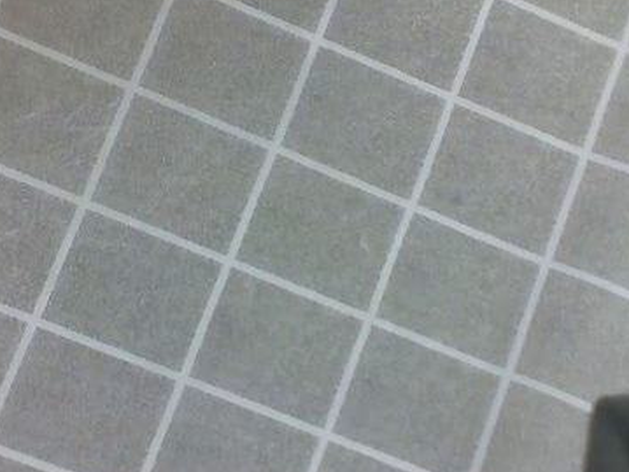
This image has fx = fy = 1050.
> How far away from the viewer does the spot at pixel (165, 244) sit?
32.8 centimeters
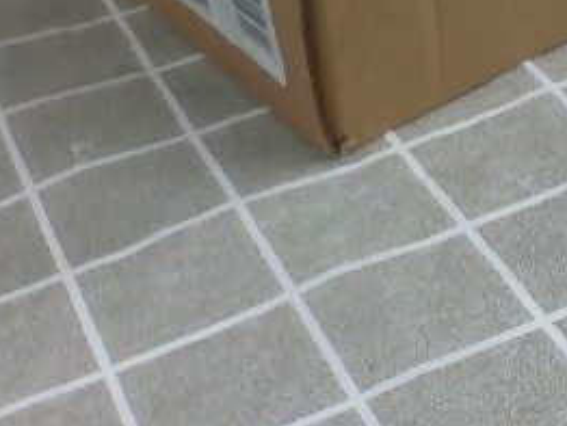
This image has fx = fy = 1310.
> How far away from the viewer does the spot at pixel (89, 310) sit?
32.7 centimeters
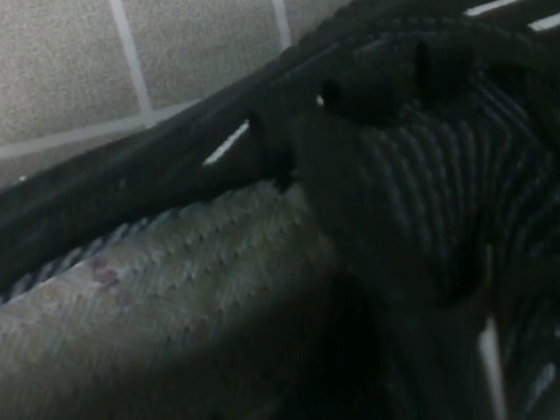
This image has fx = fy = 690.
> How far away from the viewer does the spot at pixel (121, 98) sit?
16.8 centimeters
